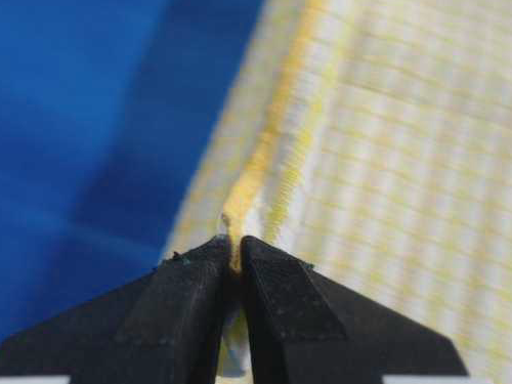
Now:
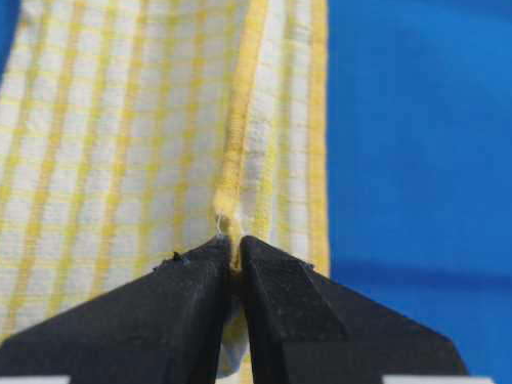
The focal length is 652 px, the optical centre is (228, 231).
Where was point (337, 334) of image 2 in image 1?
on the gripper
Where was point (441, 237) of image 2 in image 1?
out of view
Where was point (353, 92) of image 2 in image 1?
out of view
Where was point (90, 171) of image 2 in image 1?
[385, 251]
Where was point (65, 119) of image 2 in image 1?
[367, 195]
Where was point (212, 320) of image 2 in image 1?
on the gripper
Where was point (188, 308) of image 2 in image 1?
on the gripper
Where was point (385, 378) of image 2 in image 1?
on the gripper
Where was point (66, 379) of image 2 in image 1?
on the gripper
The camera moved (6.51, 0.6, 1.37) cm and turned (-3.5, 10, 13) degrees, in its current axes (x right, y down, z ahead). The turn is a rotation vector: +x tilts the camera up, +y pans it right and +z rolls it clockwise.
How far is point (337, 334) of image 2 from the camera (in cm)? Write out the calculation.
Same point in image 1: it moves with the camera, so can't triangulate
Estimated depth ≈ 8.8 cm
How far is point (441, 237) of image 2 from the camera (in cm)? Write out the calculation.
Same point in image 1: out of view, so can't triangulate
Estimated depth ≈ 26.1 cm
